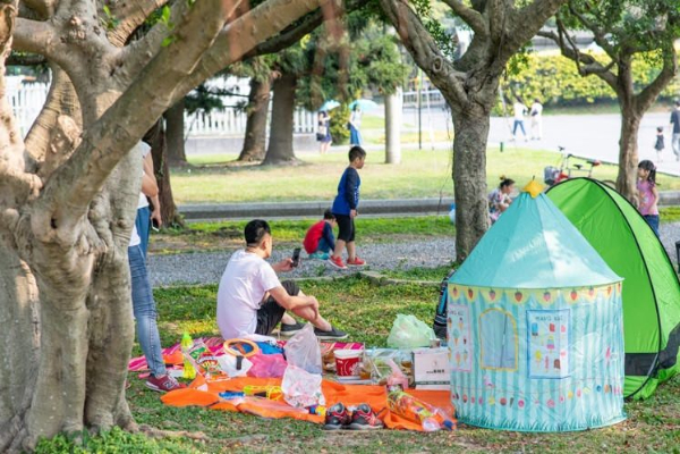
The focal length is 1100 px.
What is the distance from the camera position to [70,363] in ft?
18.0

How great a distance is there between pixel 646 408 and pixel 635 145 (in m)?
11.3

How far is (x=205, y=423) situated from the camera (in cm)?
657

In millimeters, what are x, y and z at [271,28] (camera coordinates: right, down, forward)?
(-299, -863, 4809)

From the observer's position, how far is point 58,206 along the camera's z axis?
4.92 m

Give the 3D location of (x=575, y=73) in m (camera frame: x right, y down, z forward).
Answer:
(9.78, -6.38, 45.78)

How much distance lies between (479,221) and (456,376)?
17.6ft

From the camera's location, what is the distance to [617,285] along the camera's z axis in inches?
262

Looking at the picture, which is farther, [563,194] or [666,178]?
[666,178]

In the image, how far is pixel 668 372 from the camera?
756 cm

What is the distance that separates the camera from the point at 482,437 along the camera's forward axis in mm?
6355

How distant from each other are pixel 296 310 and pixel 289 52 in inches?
728

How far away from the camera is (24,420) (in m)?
5.75

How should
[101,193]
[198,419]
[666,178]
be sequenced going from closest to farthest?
[101,193], [198,419], [666,178]

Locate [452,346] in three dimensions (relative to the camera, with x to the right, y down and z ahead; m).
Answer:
(0.69, 0.73, 6.75)

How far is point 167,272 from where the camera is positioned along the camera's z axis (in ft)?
42.0

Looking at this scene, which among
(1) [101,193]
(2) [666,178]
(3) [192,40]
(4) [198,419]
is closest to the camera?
(3) [192,40]

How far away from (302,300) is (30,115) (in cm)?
2617

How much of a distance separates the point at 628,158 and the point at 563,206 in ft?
32.2

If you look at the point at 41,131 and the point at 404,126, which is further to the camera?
the point at 404,126

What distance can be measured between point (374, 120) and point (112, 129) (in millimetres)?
45306

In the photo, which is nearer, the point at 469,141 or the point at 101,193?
the point at 101,193

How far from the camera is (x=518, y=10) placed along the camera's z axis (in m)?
11.5
